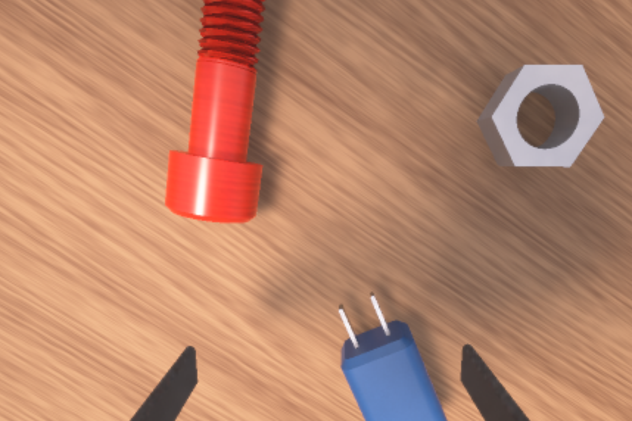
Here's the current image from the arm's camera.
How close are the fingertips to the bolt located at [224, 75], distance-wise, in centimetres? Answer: Distance is 9.4 cm.
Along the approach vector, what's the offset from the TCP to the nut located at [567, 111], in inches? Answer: 1.3 in.
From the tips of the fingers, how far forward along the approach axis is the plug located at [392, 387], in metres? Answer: 0.022 m from the fingertips.
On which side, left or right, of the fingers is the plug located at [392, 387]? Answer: Right, I think.
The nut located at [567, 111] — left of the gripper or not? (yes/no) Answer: no
